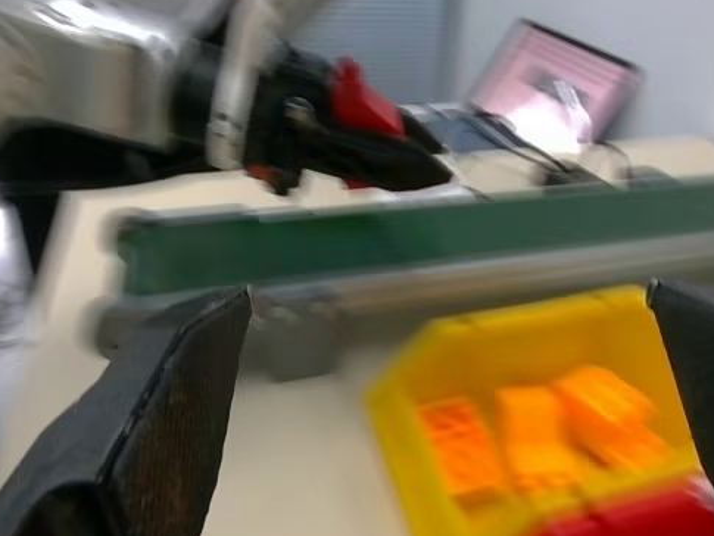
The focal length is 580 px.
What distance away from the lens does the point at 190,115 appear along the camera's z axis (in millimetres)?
272

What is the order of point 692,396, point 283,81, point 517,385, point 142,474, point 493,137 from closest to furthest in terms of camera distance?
point 142,474
point 692,396
point 283,81
point 517,385
point 493,137

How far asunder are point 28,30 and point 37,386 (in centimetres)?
21.7

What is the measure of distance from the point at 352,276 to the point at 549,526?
7.24 inches

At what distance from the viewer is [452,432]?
301mm

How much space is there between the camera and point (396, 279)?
0.353m

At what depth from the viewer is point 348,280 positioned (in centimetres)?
34.7

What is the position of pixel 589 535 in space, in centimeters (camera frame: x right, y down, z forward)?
(8.3, 9.5, 20.6)

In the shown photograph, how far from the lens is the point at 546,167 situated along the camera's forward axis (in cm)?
63.5

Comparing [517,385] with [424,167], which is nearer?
[424,167]

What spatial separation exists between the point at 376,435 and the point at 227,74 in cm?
19.4

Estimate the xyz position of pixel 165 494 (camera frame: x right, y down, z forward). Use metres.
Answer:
(-0.022, 0.026, 0.069)

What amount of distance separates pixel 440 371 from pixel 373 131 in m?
0.131

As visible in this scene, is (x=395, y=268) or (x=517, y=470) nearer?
(x=517, y=470)

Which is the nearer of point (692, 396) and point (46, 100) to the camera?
point (692, 396)

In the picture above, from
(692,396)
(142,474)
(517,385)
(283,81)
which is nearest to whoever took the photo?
(142,474)

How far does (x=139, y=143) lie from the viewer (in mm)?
293

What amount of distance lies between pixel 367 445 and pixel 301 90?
0.644 feet

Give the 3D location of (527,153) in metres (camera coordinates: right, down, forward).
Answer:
(0.215, -0.143, 0.723)

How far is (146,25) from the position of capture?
10.35 inches

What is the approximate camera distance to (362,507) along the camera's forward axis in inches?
12.00

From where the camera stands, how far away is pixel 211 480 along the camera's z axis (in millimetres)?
84

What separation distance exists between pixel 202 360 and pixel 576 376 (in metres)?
0.293
